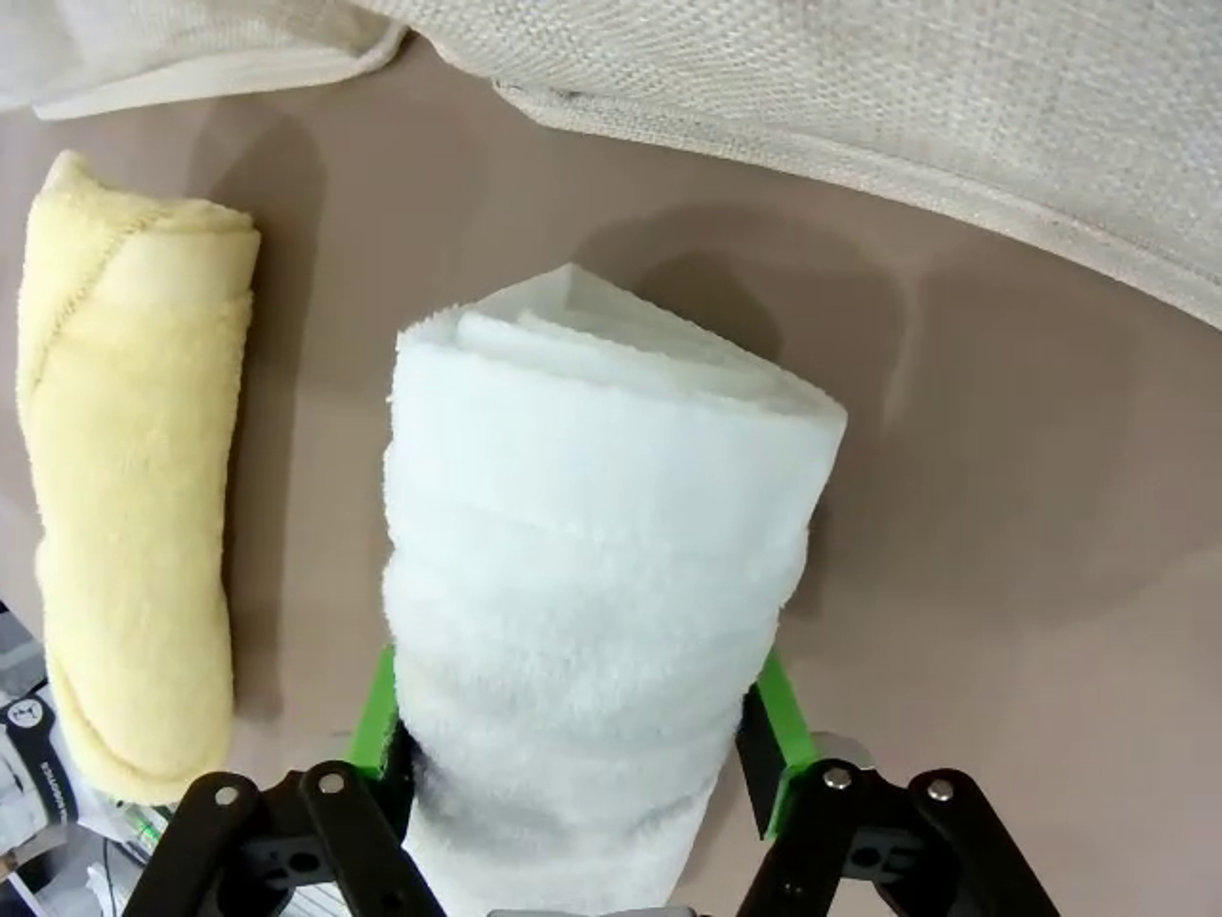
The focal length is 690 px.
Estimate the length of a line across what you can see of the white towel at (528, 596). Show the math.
Real span ≈ 6.7 cm
Endpoints: (392, 556), (760, 666)
Apparent span = sqrt((760 - 392)^2 + (666 - 556)^2) = 384 px
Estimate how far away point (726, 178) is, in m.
0.15
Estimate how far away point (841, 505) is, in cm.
15.8
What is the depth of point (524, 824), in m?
0.12
